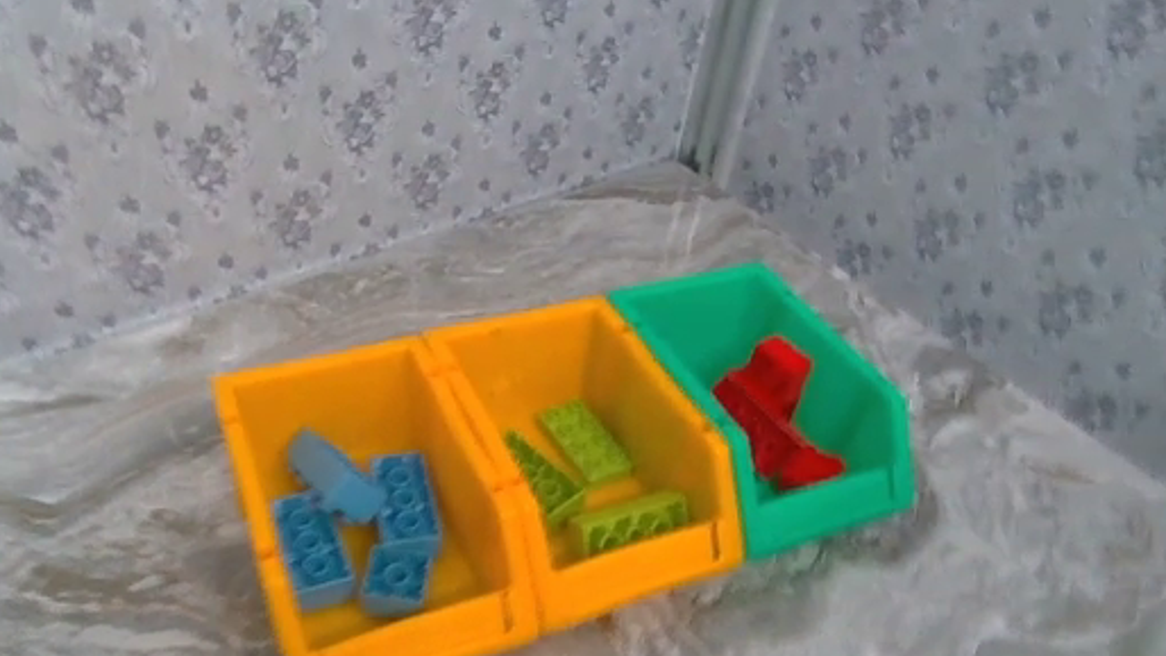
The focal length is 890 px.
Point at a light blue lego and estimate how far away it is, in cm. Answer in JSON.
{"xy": [398, 575], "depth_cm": 46.5}
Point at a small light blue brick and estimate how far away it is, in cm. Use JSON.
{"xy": [409, 520], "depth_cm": 48.7}
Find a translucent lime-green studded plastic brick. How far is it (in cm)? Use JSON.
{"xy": [570, 423], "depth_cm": 56.4}
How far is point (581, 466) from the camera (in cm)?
54.1
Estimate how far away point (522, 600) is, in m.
0.43
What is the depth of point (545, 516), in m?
0.49
